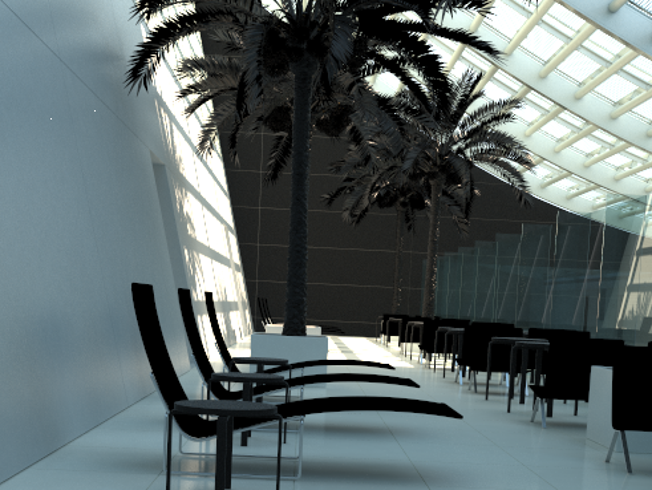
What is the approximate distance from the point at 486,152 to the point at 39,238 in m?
20.5

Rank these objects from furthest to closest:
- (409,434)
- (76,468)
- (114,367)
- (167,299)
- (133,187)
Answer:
(167,299) → (133,187) → (114,367) → (409,434) → (76,468)

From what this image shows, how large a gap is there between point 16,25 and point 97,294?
2441mm

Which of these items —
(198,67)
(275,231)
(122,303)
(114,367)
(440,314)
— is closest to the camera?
(114,367)

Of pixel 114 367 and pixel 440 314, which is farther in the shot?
pixel 440 314

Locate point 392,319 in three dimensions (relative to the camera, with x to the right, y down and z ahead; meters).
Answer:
(1.77, 1.98, 30.95)

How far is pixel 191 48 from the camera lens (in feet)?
111

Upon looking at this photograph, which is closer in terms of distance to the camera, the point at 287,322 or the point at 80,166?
the point at 80,166

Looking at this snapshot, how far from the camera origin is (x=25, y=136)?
893cm

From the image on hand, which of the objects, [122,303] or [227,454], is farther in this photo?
[122,303]

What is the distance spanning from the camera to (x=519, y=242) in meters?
23.5

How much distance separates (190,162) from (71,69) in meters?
13.4

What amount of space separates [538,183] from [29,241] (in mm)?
33014

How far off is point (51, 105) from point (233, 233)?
27636 mm

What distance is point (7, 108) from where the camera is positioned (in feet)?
27.9

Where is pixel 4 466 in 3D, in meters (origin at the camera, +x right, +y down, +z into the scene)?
(-1.82, 1.25, 6.45)

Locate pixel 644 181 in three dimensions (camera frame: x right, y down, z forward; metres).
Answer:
(9.15, -1.77, 33.96)

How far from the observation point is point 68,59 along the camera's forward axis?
11664 millimetres

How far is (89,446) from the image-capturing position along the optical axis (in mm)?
8053

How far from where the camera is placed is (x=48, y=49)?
10664 millimetres

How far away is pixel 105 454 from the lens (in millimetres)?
7686

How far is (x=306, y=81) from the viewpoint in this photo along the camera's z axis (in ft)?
51.2

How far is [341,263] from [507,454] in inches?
1240
